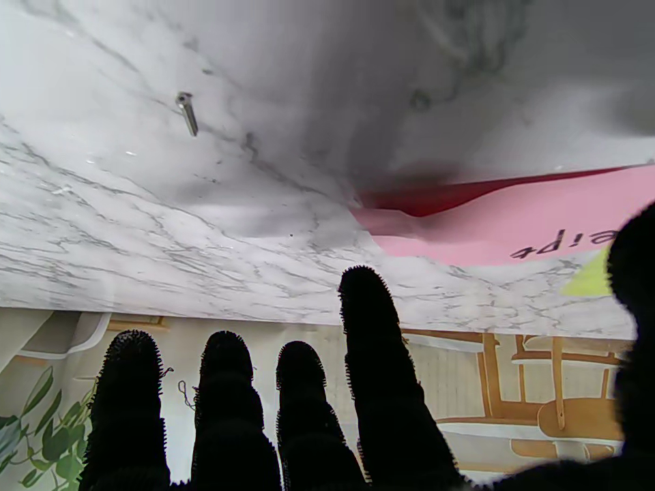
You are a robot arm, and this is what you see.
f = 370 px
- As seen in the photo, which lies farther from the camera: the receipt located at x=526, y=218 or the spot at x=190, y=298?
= spot at x=190, y=298
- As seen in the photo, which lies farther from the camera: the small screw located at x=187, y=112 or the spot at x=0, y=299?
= spot at x=0, y=299
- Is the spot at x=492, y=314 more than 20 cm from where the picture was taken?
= Yes
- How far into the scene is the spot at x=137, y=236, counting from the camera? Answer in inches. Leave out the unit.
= 7.9
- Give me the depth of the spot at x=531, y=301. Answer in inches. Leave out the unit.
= 11.2
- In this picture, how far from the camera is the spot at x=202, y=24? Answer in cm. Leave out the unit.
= 7.4
